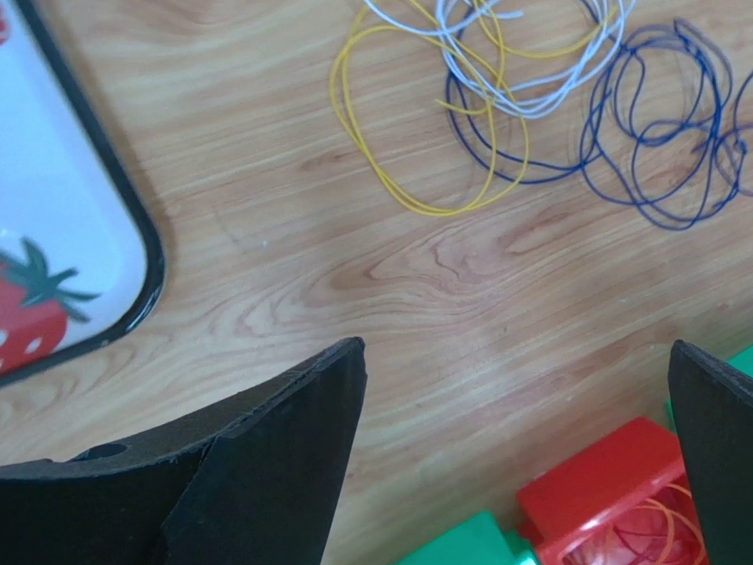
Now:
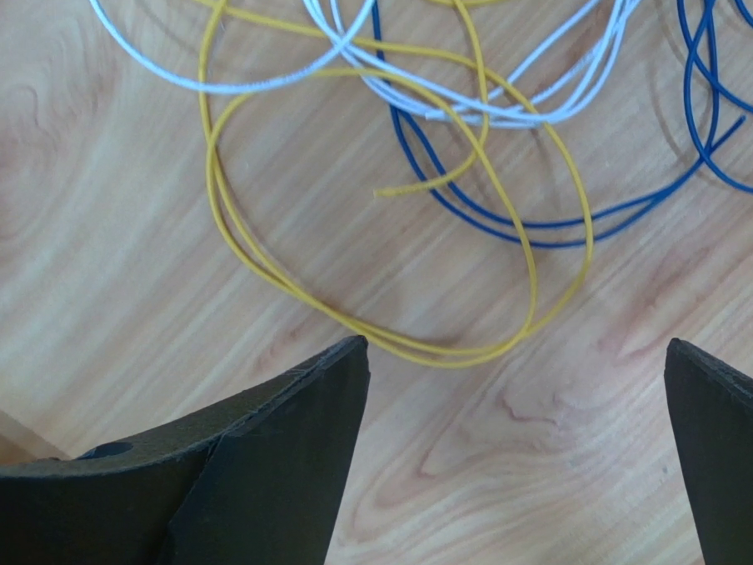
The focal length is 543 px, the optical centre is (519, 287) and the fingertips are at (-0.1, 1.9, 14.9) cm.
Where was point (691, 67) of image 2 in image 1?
[587, 126]
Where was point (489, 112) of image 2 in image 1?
[497, 96]
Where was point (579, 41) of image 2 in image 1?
[545, 89]
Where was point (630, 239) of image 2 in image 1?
[534, 191]
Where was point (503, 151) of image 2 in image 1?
[498, 117]
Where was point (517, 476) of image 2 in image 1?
[423, 299]
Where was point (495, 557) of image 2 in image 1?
[386, 350]
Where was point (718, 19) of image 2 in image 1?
[604, 112]
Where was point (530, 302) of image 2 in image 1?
[475, 198]
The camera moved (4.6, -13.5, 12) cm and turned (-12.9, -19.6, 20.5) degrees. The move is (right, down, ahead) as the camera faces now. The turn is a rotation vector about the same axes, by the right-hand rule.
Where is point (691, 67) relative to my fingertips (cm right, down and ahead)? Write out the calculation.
Match in image 1: (587, 126)
Lens distortion: small
Without the rotation = (587, 126) rotated by (12.9, 19.6, -20.5) degrees = (706, -96)
Shift in y = -96 - 67 = -163 px
Pixels from centre = -96 - 287 = -383 px
Depth = (focal length * move down - pixels from centre * move ahead) / shift = (543 * (-13.5) - (-383) * 12) / (-163) = (-7330.5 - (-4596)) / (-163) = -2734.5 / (-163) = 16.8 cm
Right of the camera = (x - centre x) * depth / focal length = (691 - 519) * 16.8 / 543 = 5.3 cm
Down from the camera = (y - centre y) * depth / focal length = (67 - 287) * 16.8 / 543 = -6.8 cm
Offset = (right, down, depth) - fingertips = (5.3, -6.8, 16.8) - (-0.1, 1.9, 14.9) = (5.4, -8.7, 1.9) cm
Between the fingers? no
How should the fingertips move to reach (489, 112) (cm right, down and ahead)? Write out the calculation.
Match in image 1: (497, 96)
Lens distortion: small
Without the rotation = (497, 96) rotated by (12.9, 19.6, -20.5) degrees = (592, -73)
Shift in y = -73 - 112 = -185 px
Pixels from centre = -73 - 287 = -360 px
Depth = (focal length * move down - pixels from centre * move ahead) / shift = (543 * (-13.5) - (-360) * 12) / (-185) = (-7330.5 - (-4320)) / (-185) = -3010.5 / (-185) = 16.3 cm
Right of the camera = (x - centre x) * depth / focal length = (489 - 519) * 16.3 / 543 = -0.9 cm
Down from the camera = (y - centre y) * depth / focal length = (112 - 287) * 16.3 / 543 = -5.3 cm
Offset = (right, down, depth) - fingertips = (-0.9, -5.3, 16.3) - (-0.1, 1.9, 14.9) = (-0.8, -7.2, 1.4) cm
Between the fingers? no
